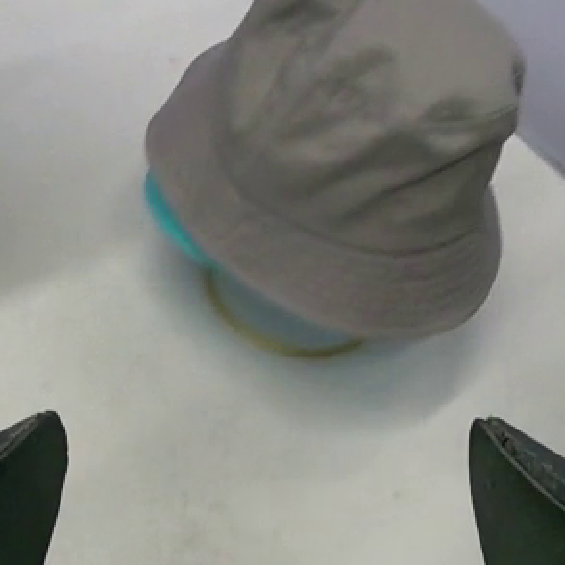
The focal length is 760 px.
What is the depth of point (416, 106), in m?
0.36
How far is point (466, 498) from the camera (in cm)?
51.0
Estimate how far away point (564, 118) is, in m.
0.78
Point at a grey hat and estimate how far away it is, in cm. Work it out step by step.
Position in the image: (323, 150)
Opposite edges: (253, 285), (482, 8)
Size in pixels = sqrt((482 - 253)**2 + (285 - 8)**2) = 359 px
Physical size ~ 19.0 cm
Depth = focal length * physical size / size in pixels = 760 * 19.0 / 359 = 40.2 cm
